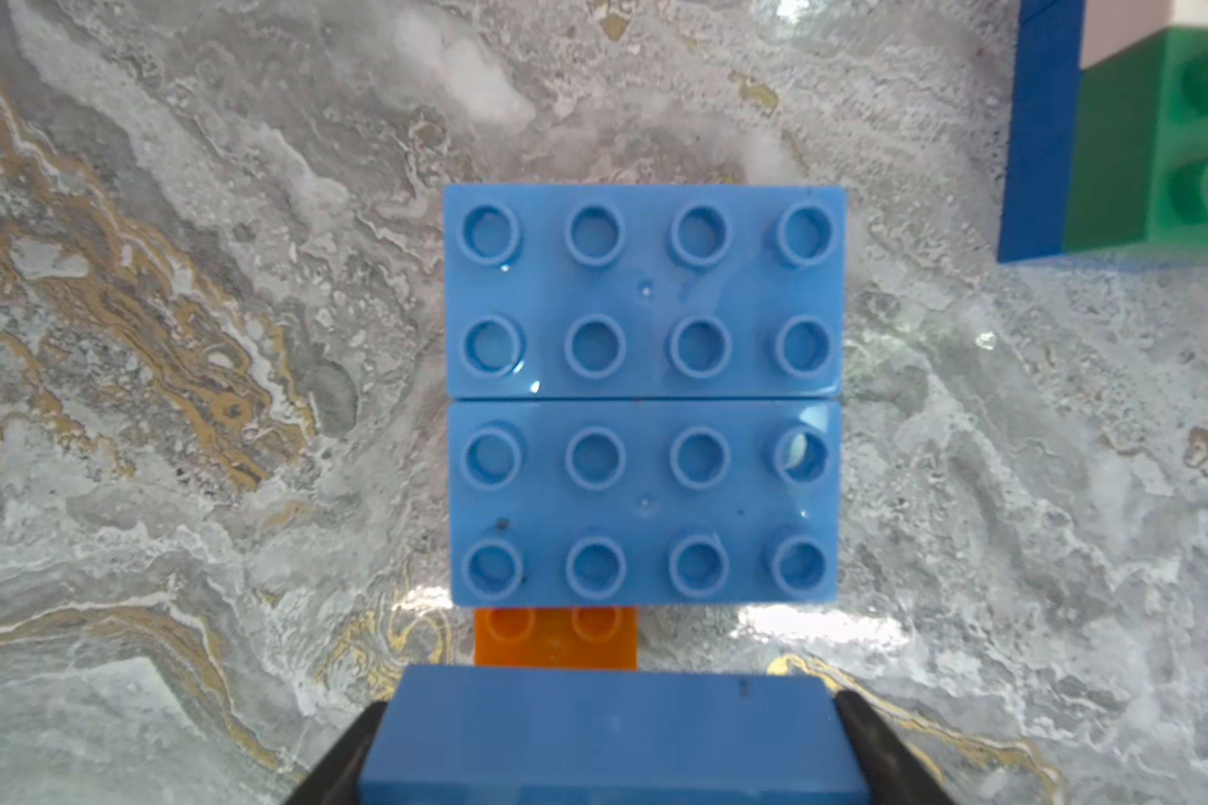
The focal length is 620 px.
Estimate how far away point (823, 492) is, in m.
0.10
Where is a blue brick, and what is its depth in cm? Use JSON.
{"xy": [1046, 64], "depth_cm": 12.5}
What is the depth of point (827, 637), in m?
0.14
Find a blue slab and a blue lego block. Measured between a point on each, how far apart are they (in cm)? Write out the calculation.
Blue slab: at (576, 500), depth ≈ 9.6 cm
Blue lego block: at (569, 802), depth ≈ 7.1 cm
Gap across the image ≈ 2.8 cm
Depth gap = 9.6 − 7.1 = 2.5 cm
Total distance = √(gap across the image² + depth gap²) = √(2.8² + 2.5²) = 3.8 cm
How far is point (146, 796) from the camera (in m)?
0.14
